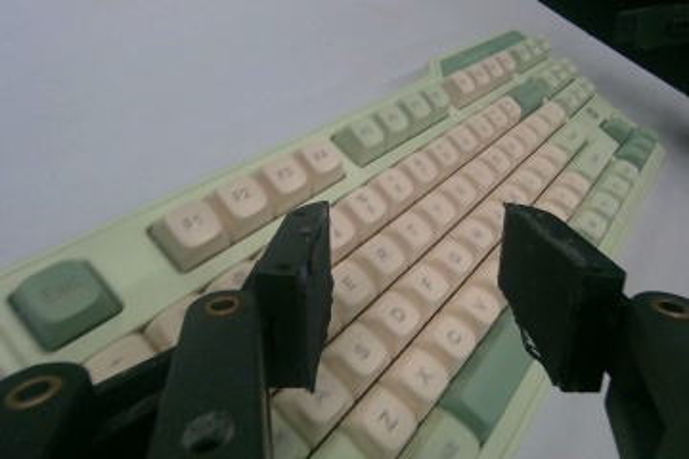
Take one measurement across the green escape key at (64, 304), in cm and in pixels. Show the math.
Physical span: about 1.9 cm
Edge pixels: (43, 269), (83, 333)
Span in the image = sqrt((83 - 43)^2 + (333 - 269)^2) = 75 px
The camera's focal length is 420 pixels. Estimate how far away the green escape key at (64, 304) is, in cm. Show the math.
Depth = focal length * physical span / span in the image = 420 * 1.9 / 75 = 10.6 cm
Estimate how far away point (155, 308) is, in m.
0.12
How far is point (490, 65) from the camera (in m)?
0.26
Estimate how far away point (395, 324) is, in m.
0.14
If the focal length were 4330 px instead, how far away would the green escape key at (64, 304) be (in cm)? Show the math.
Depth = focal length * physical span / span in the image = 4330 * 1.9 / 75 = 109.7 cm
